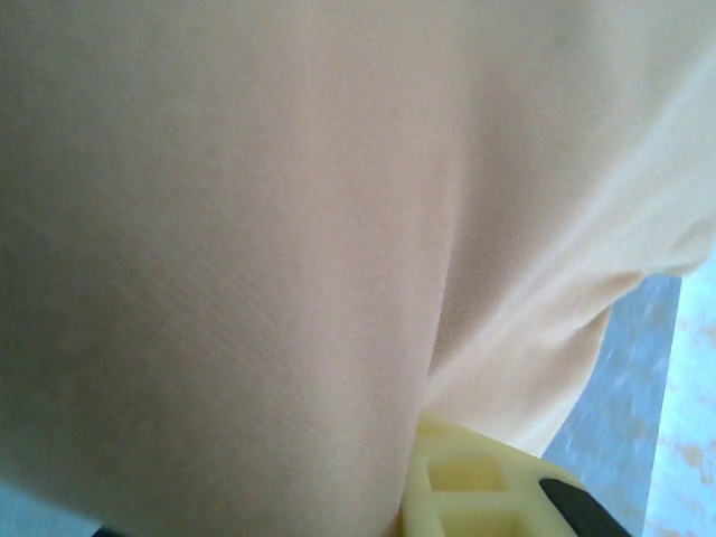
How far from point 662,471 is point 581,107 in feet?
1.458

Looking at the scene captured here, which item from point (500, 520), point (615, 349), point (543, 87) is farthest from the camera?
point (615, 349)

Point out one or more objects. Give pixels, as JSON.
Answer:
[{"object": "orange cloth", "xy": [280, 224]}]

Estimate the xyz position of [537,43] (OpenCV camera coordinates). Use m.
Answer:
(0.047, -0.058, 0.112)

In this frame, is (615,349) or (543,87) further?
(615,349)

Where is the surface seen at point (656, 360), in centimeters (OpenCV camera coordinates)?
(22.4, 6.7, 32.2)

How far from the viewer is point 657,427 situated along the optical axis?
37.9cm

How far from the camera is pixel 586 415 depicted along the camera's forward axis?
26.3cm

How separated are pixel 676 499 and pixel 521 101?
1.611 ft

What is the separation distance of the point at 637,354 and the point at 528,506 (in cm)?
28.2

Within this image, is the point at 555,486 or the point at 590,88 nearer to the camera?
the point at 555,486

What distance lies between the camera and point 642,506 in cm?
42.8

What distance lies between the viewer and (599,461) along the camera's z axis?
0.999 feet

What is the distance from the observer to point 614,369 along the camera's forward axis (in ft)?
0.893

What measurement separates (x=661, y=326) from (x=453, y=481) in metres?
0.306

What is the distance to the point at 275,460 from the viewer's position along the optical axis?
0.211 ft

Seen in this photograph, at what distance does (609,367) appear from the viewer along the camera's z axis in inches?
10.39

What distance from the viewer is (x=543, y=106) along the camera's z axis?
118mm
